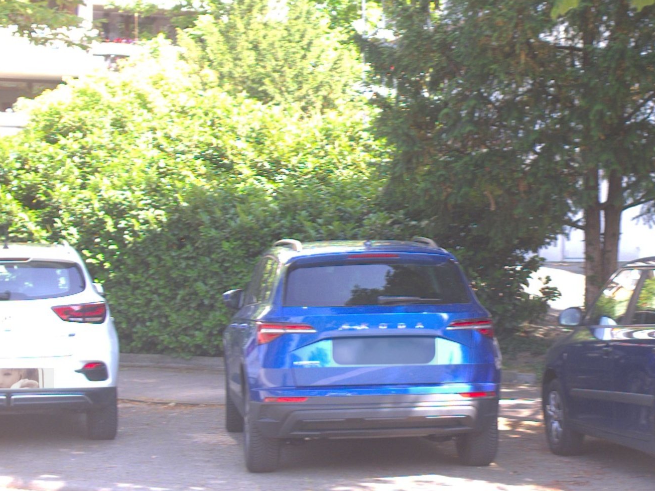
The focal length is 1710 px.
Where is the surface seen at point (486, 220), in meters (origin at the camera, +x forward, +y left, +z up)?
(19.32, -1.80, 0.29)

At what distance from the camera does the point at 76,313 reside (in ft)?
44.0

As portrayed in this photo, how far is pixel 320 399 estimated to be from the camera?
37.2ft

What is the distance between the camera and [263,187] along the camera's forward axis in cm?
2072

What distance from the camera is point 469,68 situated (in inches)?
670

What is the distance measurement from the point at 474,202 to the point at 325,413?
845 centimetres

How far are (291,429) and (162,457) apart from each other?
1.67 m

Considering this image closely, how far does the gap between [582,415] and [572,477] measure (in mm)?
1083

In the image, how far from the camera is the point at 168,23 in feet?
199

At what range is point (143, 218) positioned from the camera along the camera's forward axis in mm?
20834

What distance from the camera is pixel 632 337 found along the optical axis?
36.8 ft

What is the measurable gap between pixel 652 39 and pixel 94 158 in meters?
9.74

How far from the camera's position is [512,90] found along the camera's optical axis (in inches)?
641

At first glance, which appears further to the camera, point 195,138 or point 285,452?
point 195,138

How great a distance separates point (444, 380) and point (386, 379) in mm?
398

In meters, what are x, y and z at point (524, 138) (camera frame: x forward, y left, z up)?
(16.83, -1.94, 1.05)

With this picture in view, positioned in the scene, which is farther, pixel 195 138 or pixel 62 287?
pixel 195 138

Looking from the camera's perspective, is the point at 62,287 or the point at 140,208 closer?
the point at 62,287

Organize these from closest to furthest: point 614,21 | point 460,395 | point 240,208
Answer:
point 460,395
point 614,21
point 240,208

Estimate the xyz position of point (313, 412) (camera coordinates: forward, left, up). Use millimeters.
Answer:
(11176, 91, -1087)

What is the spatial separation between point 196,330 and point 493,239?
3.79 meters

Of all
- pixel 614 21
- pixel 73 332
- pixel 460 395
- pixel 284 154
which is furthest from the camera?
pixel 284 154

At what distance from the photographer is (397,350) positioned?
37.3 ft
